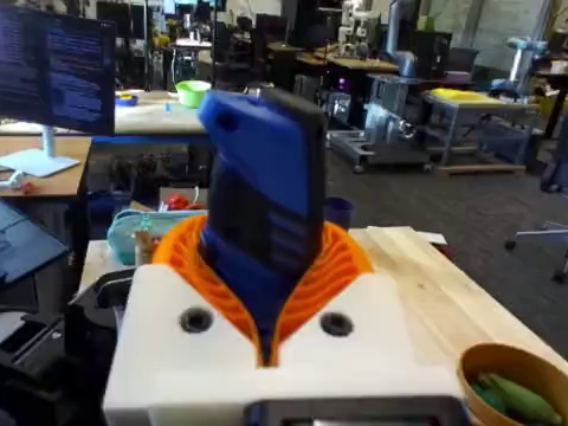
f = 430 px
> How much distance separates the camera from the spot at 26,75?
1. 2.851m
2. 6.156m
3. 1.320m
3
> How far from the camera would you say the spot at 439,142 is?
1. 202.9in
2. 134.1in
1
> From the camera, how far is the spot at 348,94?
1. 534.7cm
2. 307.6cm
1
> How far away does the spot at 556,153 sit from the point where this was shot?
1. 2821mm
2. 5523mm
1
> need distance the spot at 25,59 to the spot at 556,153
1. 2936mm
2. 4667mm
1
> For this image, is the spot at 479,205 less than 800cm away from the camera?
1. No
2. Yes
2
